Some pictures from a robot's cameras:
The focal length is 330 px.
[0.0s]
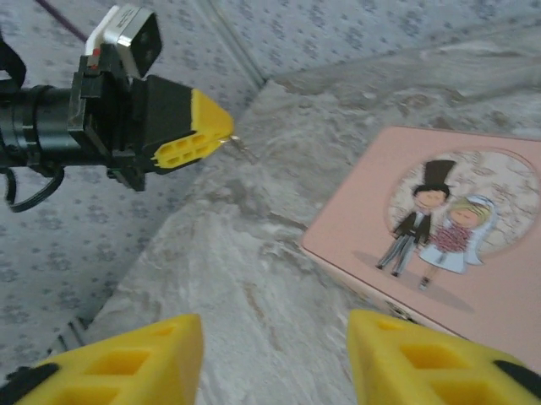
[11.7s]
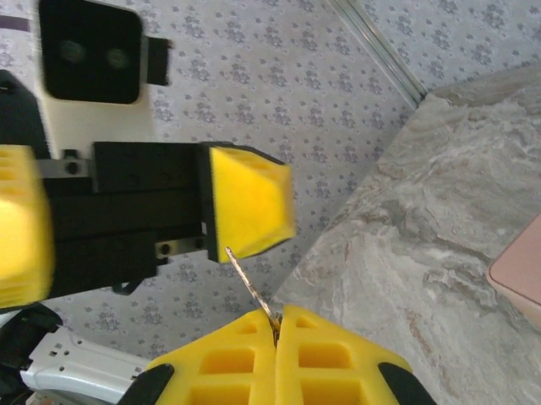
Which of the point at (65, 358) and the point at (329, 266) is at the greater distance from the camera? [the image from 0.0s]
the point at (329, 266)
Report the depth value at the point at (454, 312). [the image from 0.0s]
approximately 22.7 cm
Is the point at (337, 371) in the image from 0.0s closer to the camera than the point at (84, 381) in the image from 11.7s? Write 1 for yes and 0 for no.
1
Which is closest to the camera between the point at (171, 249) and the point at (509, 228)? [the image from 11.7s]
the point at (171, 249)
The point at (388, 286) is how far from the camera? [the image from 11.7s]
approximately 48.8 cm
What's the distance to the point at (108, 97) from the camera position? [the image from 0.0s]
approximately 21.4 cm
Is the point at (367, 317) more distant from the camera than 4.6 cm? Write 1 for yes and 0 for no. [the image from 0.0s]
1
